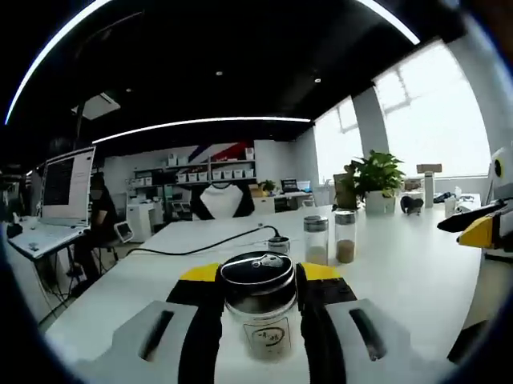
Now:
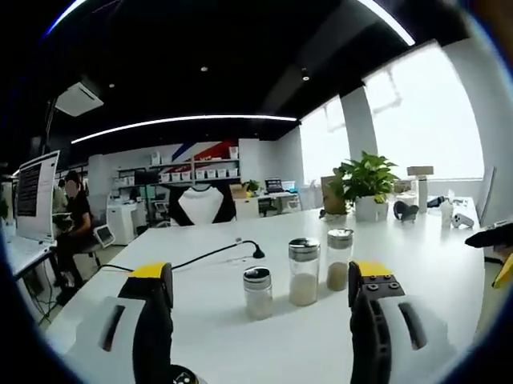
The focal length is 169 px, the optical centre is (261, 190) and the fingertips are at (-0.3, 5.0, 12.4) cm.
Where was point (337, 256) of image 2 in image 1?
[344, 232]
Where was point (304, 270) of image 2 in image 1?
[317, 241]
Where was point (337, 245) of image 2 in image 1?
[343, 221]
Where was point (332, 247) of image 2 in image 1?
[339, 224]
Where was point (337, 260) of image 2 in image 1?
[343, 237]
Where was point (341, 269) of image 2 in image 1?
[347, 245]
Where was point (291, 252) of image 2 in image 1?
[305, 225]
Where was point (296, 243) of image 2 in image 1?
[310, 218]
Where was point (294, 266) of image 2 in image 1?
[308, 238]
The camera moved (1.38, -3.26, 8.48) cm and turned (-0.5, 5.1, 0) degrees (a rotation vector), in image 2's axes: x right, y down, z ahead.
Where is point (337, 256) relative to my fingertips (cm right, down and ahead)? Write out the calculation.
Same point in image 1: (344, 232)
Lens distortion: too large to triangulate
Depth by eye ≈ 27.6 cm
Right of the camera ≈ 14.1 cm
Down from the camera ≈ 12.4 cm
Offset = (right, down, depth) - fingertips = (14.1, 12.4, 27.6) - (-0.3, 5.0, 12.4) = (14.4, 7.4, 15.2) cm
Would closing now pinch that exact spot? no
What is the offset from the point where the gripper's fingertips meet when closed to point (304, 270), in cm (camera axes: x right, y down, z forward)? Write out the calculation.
Same point in image 1: (317, 241)
Lens distortion: too large to triangulate
Depth by eye ≈ 24.6 cm
Right of the camera ≈ 7.0 cm
Down from the camera ≈ 12.9 cm
Offset = (right, down, depth) - fingertips = (7.0, 12.9, 24.6) - (-0.3, 5.0, 12.4) = (7.3, 7.9, 12.2) cm
Would closing now pinch that exact spot? no
